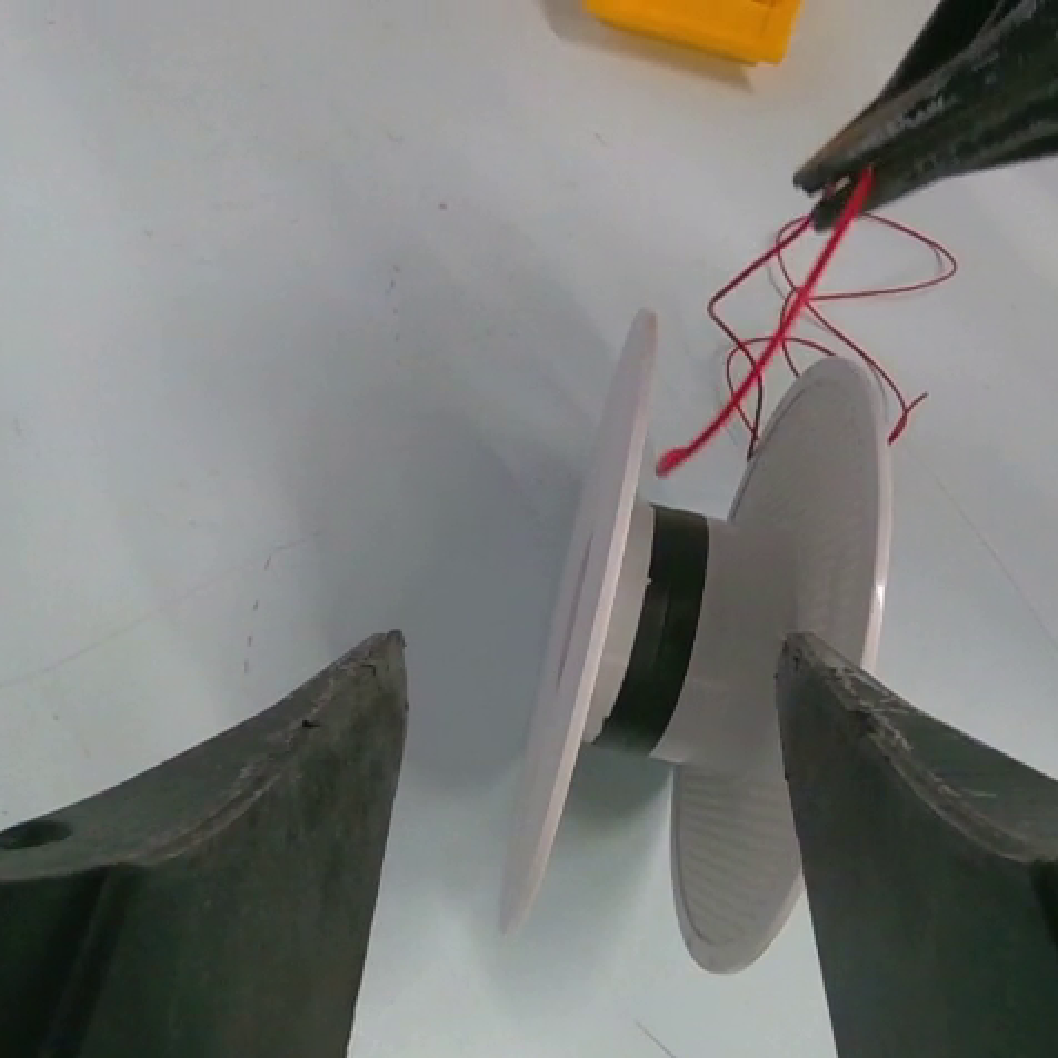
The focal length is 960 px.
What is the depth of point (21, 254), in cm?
44.9
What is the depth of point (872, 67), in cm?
60.3
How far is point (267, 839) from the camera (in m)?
0.086
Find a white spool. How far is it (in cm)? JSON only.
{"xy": [690, 590], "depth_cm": 28.2}
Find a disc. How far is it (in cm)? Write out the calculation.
Location: (814, 487)
Edge pixels: (720, 970), (851, 363)
Apparent size = sqrt((851 - 720)^2 + (970 - 363)^2) = 621 px
True size ≈ 17.3 cm
Depth = focal length * true size / apparent size = 960 * 17.3 / 621 = 26.7 cm
